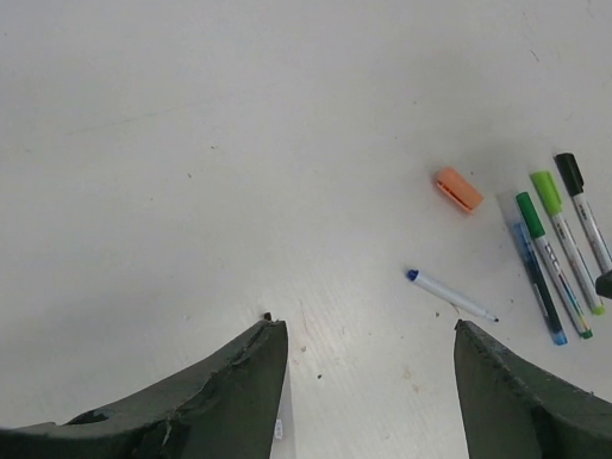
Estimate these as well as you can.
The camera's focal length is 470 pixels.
Input: Is the orange cap on the left or right of the gripper as seen in the photo?
A) left B) right
Output: B) right
Input: From fingertips to the slim white pen at pixel column 422, row 280, what's the distance?
A) 34.7 cm B) 22.2 cm
Output: B) 22.2 cm
Input: What advance is still needed to bring the fingertips level with the orange cap?
A) 11.7 cm B) 21.5 cm C) 6.3 cm
Output: B) 21.5 cm
